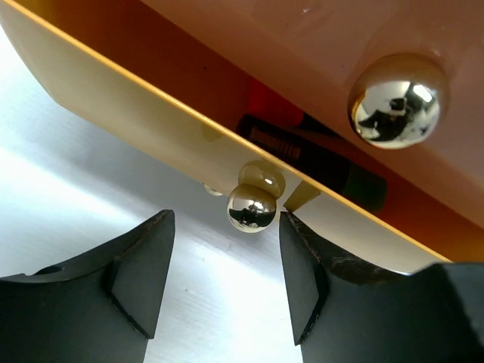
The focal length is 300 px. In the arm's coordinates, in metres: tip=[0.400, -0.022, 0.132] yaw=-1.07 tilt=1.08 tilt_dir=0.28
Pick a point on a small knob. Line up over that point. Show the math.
Small knob: at (251, 206)
Spot straight below the gripper: (225, 217)
Offset right in the picture ≈ 0.002 m
Offset up in the picture ≈ 0.004 m
Picture right, in the arm's axes = (cos(yaw), sin(yaw)) = (cos(-1.07), sin(-1.07)) = (0.480, -0.877)
Picture up, in the arm's axes = (-sin(yaw), cos(yaw)) = (0.877, 0.480)
Move = offset right · picture right + offset up · picture up = 0.002 · (0.480, -0.877) + 0.004 · (0.877, 0.480) = (0.004, 0.000) m
Goal = tip + move = (0.400, -0.022) + (0.004, 0.000) = (0.404, -0.022) m
Distance to move = √(0.004² + 0.000²) = 0.004 m
Lined up before the move (within 0.02 m)? 0.004 < 0.02, so yes
